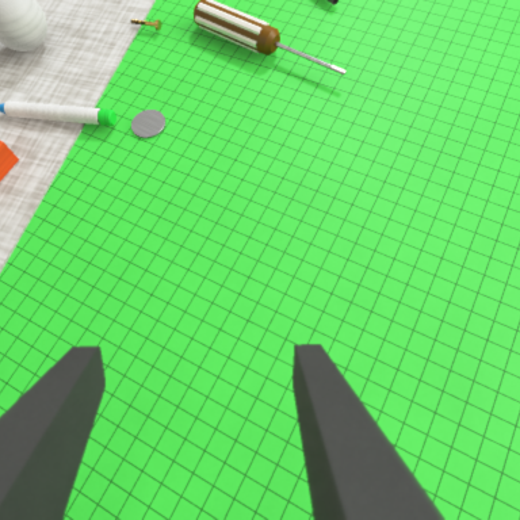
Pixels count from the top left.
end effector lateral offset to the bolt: left 2.1 inches
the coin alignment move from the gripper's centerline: left 1.9 inches, up 1.6 inches
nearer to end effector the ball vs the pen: the pen
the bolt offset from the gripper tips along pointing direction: 10.8 inches
